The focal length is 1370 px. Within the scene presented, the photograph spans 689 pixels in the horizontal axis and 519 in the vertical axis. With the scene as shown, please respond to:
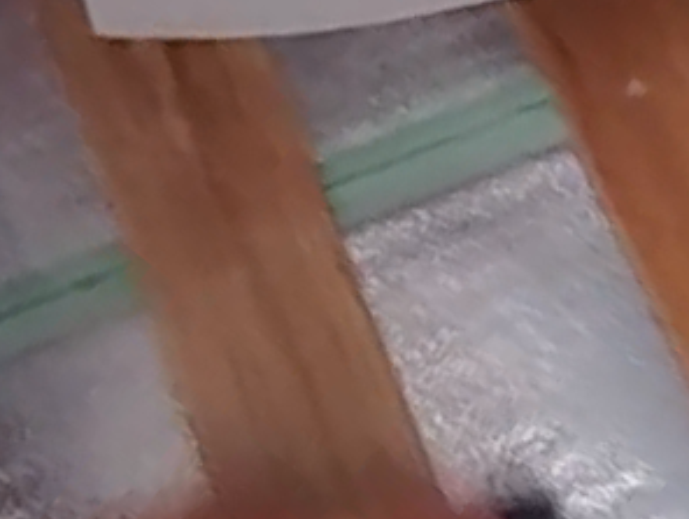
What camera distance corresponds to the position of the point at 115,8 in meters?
0.473

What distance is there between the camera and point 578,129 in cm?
58.8

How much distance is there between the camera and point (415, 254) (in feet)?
1.885

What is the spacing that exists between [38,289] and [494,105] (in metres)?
0.210

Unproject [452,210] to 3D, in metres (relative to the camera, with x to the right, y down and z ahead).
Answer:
(0.046, -0.021, 0.578)

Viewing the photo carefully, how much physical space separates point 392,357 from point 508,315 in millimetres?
51

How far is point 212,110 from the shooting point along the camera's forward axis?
0.591 metres

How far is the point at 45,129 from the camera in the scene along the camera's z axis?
601mm

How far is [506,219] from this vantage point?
1.886 feet

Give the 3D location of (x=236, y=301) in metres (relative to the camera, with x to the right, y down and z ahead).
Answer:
(-0.045, 0.017, 0.572)

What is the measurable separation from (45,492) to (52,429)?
26 millimetres

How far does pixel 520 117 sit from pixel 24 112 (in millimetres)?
215

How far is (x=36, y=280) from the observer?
1.930ft

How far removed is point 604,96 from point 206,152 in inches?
6.81

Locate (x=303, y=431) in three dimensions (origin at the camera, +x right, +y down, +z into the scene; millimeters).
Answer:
(-16, 70, 553)

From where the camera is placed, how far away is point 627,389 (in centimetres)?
54.8

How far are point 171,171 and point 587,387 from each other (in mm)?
198

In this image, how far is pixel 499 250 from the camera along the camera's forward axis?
572 millimetres
